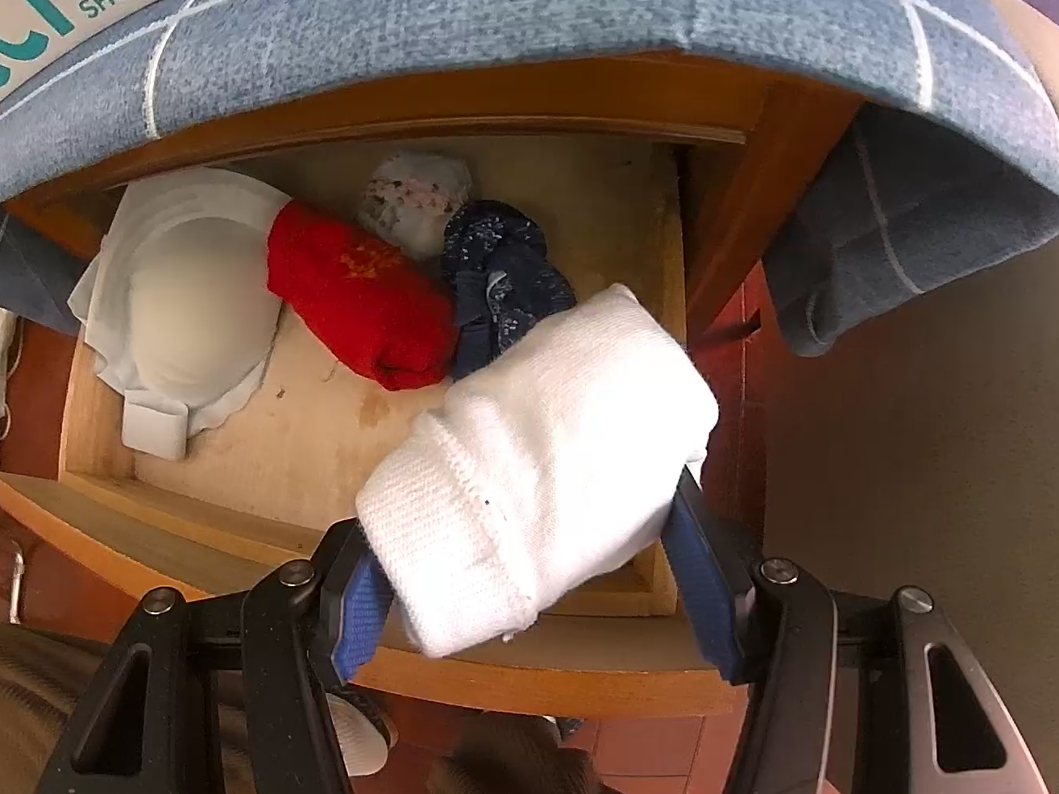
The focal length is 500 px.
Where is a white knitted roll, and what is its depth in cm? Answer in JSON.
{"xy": [539, 477], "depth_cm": 9.3}
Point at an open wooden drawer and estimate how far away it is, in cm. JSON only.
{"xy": [161, 517], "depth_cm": 18.2}
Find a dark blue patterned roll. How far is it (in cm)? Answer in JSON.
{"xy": [506, 276], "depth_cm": 22.6}
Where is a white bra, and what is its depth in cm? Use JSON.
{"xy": [192, 301], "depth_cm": 23.4}
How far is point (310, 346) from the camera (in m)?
0.274
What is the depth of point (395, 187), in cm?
25.0
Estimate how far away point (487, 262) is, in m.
0.228
